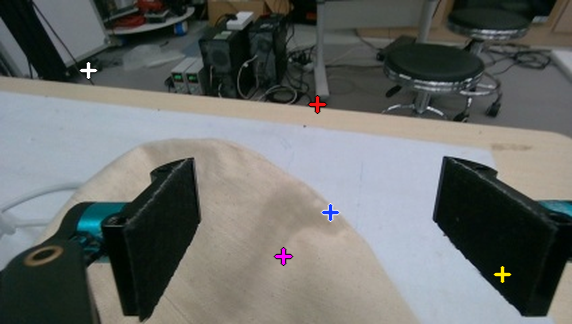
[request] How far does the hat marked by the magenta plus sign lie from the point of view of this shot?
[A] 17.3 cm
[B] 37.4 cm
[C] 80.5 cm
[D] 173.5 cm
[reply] A
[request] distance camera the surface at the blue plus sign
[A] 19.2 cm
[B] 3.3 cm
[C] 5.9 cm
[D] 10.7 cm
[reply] A
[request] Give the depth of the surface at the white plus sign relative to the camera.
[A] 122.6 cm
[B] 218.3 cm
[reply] B
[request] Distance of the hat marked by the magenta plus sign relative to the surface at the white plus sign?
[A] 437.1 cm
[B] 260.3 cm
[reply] B
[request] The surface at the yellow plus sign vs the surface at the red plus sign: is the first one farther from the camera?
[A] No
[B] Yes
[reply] A
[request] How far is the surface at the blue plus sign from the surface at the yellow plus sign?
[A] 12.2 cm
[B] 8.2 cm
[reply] A
